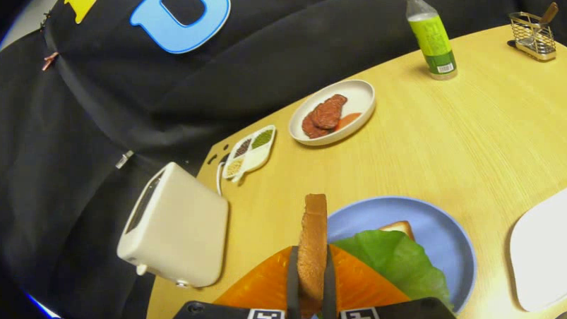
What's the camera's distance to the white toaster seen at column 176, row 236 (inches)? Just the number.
12.3
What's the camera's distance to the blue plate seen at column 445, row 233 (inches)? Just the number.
7.0
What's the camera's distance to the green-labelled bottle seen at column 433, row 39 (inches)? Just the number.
11.3
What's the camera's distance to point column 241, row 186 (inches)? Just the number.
20.0
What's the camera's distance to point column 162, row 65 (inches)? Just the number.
25.7
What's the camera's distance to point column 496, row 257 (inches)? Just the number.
5.0
